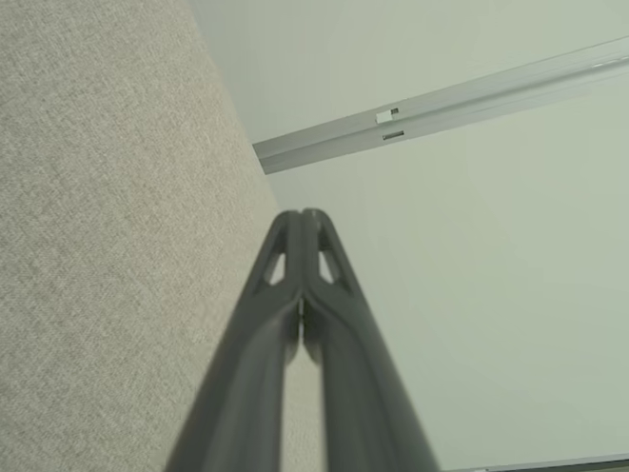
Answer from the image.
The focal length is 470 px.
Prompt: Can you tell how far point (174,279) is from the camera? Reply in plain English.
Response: Maybe 10.1 in.

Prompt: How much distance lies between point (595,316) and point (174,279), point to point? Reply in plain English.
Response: ~34.4 in

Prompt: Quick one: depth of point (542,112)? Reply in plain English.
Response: Somewhere near 27.1 in.

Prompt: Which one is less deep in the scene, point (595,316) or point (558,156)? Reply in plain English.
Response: Looks like point (558,156).

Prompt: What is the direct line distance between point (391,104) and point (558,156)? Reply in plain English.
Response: It comes to 10.6 in.

